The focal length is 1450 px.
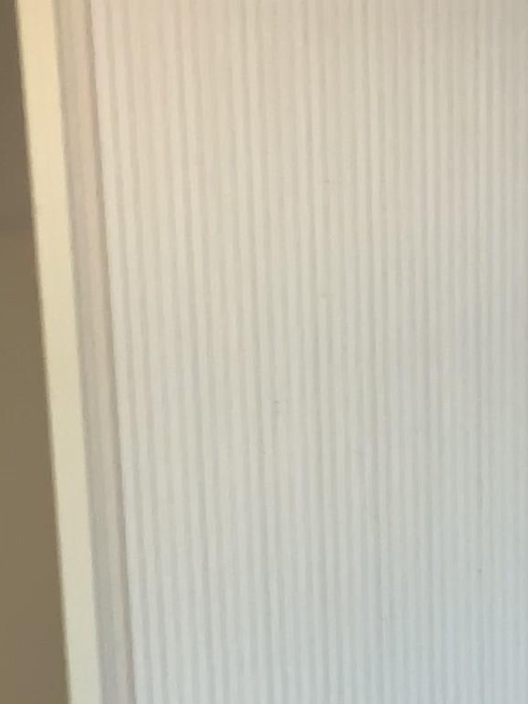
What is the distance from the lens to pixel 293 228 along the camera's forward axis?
1262 millimetres

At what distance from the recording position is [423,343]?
1.34m

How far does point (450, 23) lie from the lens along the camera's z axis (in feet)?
4.32

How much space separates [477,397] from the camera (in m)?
1.38

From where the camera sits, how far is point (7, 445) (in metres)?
1.26

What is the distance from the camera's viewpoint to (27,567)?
125cm

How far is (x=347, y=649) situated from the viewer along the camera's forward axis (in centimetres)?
134

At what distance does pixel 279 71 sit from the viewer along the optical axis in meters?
1.24
